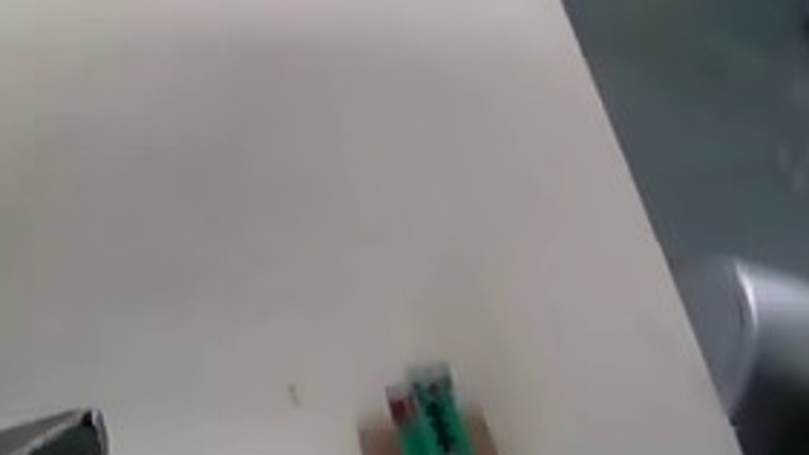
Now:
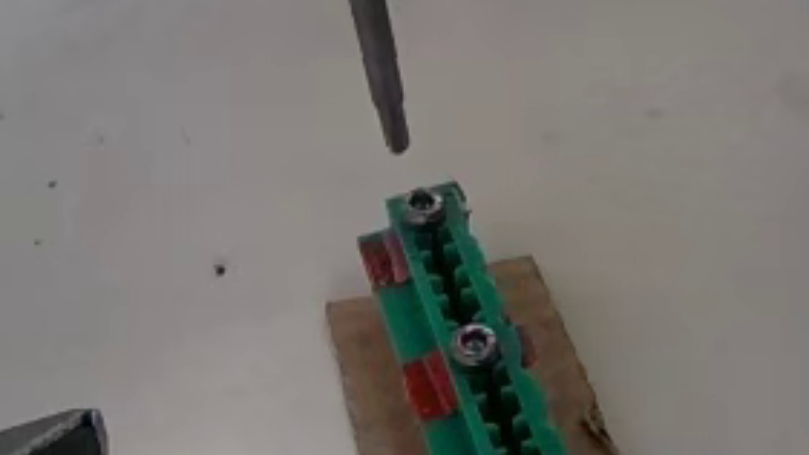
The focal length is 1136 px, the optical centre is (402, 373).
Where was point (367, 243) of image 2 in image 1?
[390, 392]
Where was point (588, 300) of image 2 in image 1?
[513, 440]
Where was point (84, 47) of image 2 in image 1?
[198, 223]
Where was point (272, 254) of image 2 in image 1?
[323, 387]
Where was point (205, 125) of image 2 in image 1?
[281, 292]
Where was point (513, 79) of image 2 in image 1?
[478, 287]
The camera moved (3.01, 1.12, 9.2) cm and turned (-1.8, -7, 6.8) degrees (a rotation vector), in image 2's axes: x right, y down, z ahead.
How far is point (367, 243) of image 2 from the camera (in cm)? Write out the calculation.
Match in image 1: (390, 392)
Lens distortion: small
With the camera's turn undone = (390, 392) rotated by (1.8, 7, -6.8) degrees = (529, 349)
Disparity in x = 529 - 367 = 162 px
Pixels from centre = 529 - 402 = 127 px
Depth = (focal length × move right - pixels from centre × move ahead) / disparity = (1136 × 3.01 - 127 × 9.2) / 162 = (3419.36 - 1168.4) / 162 = 2250.96 / 162 = 13.9 cm
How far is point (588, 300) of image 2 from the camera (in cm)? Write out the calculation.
Match in image 1: (513, 440)
Lens distortion: small
With the camera's turn undone = (513, 440) rotated by (1.8, 7, -6.8) degrees = (660, 383)
Disparity in y = 383 - 300 = 83 px
Pixels from centre = 383 - 373 = 10 px
Depth = (focal length × move down - pixels from centre × move ahead) / disparity = (1136 × 1.12 - 10 × 9.2) / 83 = (1272.32 - 92) / 83 = 1180.32 / 83 = 14.2 cm
